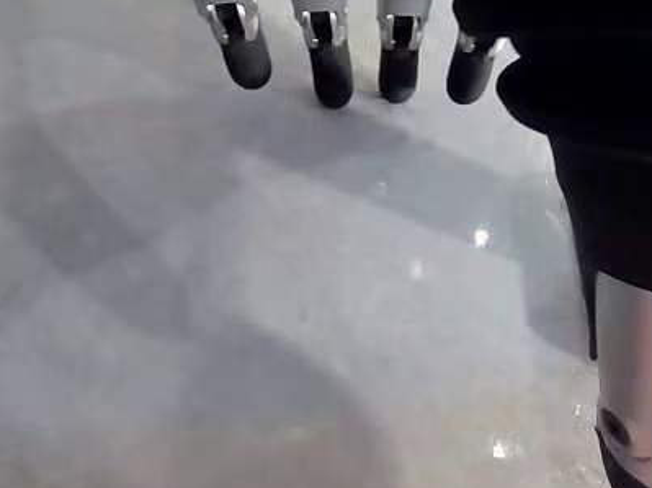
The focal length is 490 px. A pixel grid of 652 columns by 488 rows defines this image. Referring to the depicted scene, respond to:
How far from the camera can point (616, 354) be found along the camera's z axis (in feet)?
0.26

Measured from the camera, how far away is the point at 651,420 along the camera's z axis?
0.08 meters

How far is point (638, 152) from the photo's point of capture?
0.05 m

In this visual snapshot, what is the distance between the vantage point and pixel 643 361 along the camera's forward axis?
0.242ft

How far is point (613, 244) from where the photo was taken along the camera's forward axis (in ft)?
0.22

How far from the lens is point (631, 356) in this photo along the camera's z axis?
0.07m

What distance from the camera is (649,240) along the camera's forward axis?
62mm
